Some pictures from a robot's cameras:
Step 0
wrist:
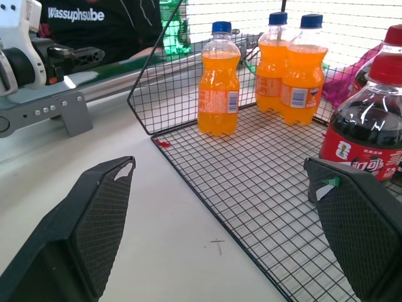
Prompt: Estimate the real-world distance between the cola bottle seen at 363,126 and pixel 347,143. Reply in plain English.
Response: I get 1.8 cm.

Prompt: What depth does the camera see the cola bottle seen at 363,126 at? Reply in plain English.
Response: I'd estimate 19.1 cm.

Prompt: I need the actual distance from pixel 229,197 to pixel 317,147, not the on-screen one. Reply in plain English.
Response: It's about 16.5 cm.

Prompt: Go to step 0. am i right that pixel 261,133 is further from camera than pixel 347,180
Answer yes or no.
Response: Yes

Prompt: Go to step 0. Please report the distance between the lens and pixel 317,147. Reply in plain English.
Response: It's about 35.7 cm away.

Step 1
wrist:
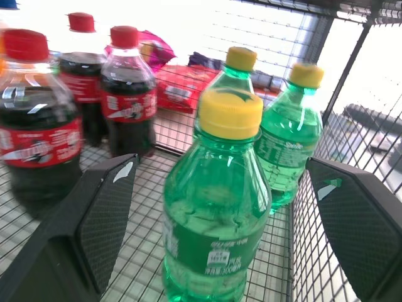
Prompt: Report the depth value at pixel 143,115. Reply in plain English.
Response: It's about 28.0 cm away.

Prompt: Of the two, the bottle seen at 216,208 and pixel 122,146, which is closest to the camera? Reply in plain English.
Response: Pretty sure it's the bottle seen at 216,208.

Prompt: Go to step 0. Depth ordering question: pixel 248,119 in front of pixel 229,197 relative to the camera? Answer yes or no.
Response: No

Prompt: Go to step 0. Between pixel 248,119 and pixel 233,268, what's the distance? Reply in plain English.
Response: Looks like 27.3 cm.

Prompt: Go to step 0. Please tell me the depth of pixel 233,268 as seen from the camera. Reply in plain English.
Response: 21.7 cm, roughly.

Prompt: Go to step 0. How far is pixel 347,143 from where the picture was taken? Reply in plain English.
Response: Roughly 20.1 cm from the viewpoint.

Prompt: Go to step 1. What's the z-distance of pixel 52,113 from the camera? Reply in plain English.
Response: About 18.4 cm.

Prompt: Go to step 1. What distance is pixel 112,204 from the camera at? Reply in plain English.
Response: About 7.3 cm from the camera.

